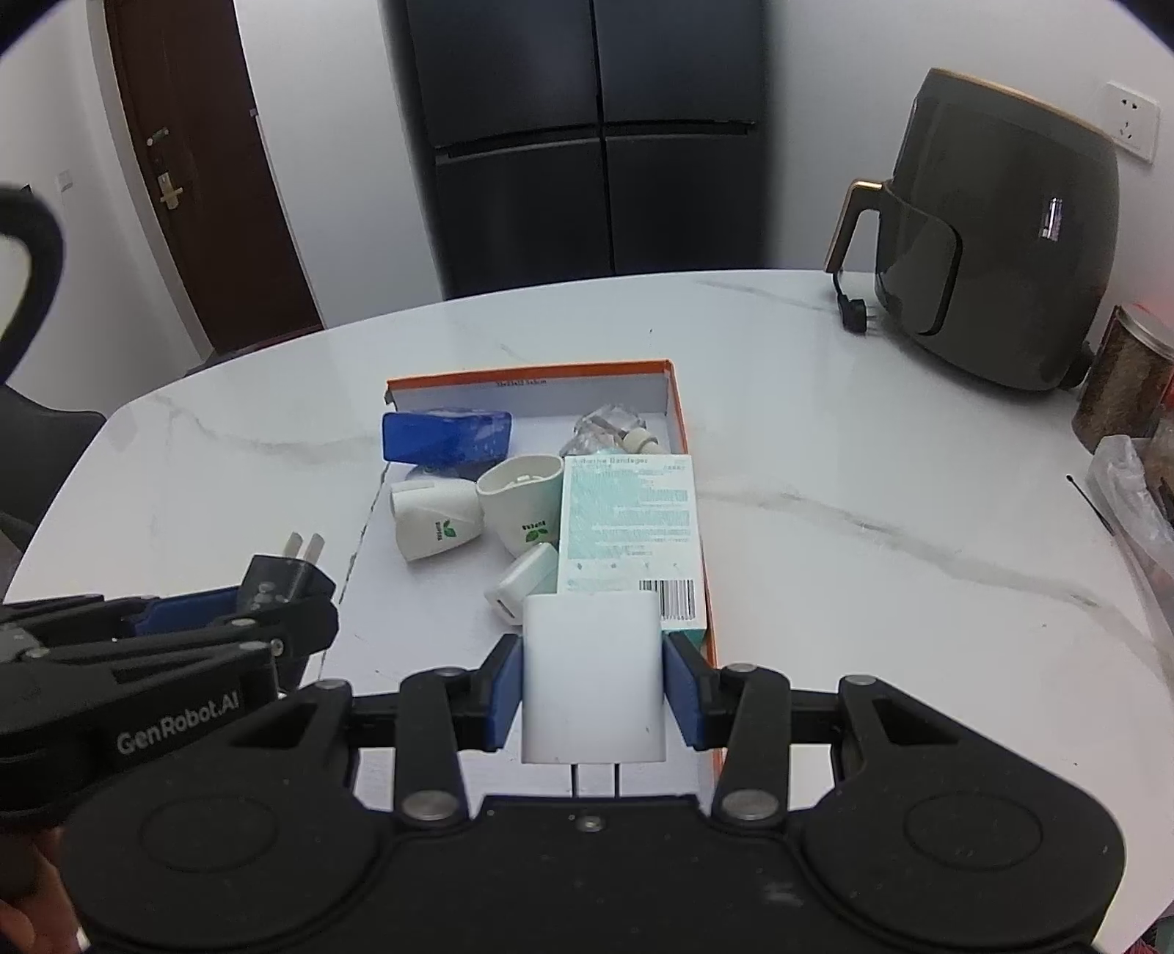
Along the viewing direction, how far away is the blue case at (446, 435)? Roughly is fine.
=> 33 cm, roughly.
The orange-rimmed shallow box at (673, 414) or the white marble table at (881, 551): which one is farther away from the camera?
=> The orange-rimmed shallow box is farther.
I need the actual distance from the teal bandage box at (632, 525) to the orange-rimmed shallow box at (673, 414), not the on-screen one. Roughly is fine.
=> Looks like 14 cm.
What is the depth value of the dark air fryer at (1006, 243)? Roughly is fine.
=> I'd estimate 33 cm.
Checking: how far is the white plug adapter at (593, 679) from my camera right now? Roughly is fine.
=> Estimated at 12 cm.
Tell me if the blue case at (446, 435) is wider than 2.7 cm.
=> yes
